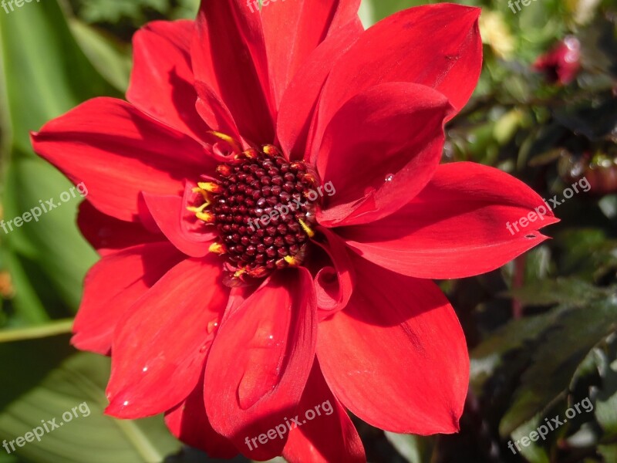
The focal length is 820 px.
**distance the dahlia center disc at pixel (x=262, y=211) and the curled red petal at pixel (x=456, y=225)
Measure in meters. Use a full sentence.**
A string stretched from the dahlia center disc at pixel (x=262, y=211) to the curled red petal at pixel (x=456, y=225) would measure 0.042 meters.

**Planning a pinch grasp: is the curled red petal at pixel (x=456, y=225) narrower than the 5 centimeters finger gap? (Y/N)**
Y

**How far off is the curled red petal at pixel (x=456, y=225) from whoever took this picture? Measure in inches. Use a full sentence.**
From where the picture was taken, the curled red petal at pixel (x=456, y=225) is about 5.9 inches away.

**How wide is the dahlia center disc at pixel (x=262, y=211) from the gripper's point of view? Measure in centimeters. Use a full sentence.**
The real-world width of the dahlia center disc at pixel (x=262, y=211) is close to 2.2 centimeters.

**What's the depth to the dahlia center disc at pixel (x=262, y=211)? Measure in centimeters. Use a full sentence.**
The camera is separated from the dahlia center disc at pixel (x=262, y=211) by 17.1 centimeters.

